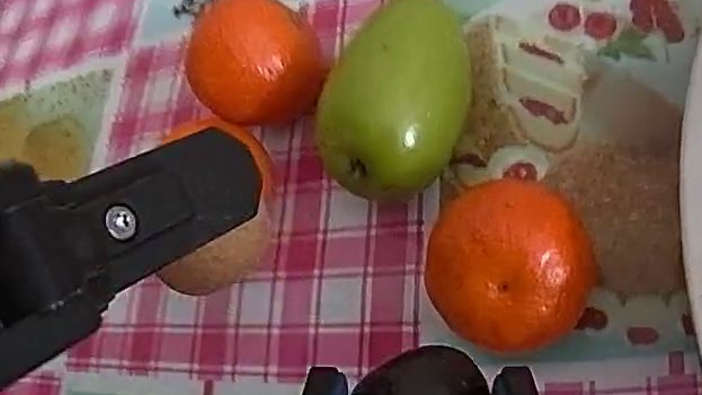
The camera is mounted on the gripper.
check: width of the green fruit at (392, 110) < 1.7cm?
no
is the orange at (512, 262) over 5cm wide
no
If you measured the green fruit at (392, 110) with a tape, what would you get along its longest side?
5.4cm
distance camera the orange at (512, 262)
13.8cm
